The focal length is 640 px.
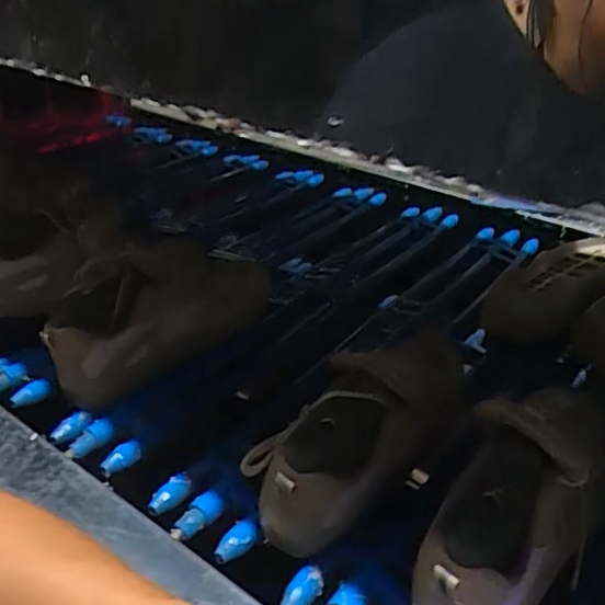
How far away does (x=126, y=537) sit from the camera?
18.58 inches

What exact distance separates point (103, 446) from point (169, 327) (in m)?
0.14

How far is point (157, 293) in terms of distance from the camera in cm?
70.1

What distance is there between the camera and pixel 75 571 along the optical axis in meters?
0.37

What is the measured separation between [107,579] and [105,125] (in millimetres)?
1322

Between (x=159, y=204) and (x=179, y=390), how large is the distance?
21.21 inches

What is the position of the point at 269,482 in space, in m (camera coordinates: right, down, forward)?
(-0.025, 0.137, 0.484)

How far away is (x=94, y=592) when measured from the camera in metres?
0.36

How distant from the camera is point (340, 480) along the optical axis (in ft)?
1.53

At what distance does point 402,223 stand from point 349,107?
0.41 meters

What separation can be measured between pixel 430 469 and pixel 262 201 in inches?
24.26

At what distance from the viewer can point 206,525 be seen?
0.53 m

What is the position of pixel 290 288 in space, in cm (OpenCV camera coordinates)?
(-1.5, -1.8, 84.3)

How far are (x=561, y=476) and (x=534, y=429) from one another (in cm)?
4.3

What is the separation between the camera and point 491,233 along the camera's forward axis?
0.97m

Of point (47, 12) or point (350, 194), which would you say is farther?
point (350, 194)

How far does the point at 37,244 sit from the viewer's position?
2.462 ft

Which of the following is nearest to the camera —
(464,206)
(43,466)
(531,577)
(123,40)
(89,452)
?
(123,40)

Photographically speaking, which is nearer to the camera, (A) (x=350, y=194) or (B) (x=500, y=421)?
(B) (x=500, y=421)

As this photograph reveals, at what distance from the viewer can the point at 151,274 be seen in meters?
0.73

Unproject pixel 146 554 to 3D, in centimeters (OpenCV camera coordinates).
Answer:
(-11.4, 18.3, 46.4)

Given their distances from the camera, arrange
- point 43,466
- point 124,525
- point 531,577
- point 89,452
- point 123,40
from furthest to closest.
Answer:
point 89,452 > point 43,466 > point 124,525 > point 531,577 > point 123,40
